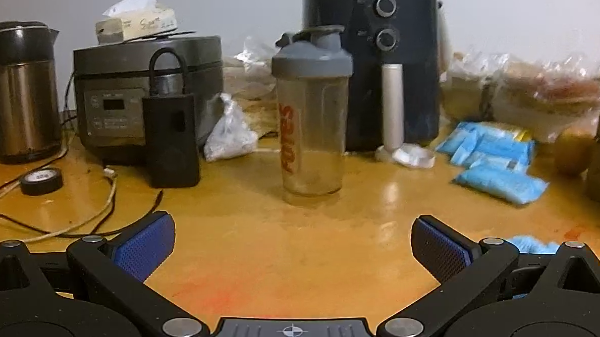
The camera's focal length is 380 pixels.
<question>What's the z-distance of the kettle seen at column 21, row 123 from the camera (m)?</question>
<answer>The z-distance from the camera to the kettle seen at column 21, row 123 is 0.587 m.</answer>
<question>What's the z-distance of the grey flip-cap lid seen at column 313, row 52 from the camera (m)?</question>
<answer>The z-distance from the camera to the grey flip-cap lid seen at column 313, row 52 is 0.406 m.</answer>
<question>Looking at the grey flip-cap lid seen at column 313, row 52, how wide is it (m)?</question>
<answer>Edge to edge, the grey flip-cap lid seen at column 313, row 52 spans 0.078 m.</answer>
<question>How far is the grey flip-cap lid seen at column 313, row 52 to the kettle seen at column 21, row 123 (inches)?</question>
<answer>distance from the grey flip-cap lid seen at column 313, row 52 to the kettle seen at column 21, row 123 is roughly 22.7 in</answer>
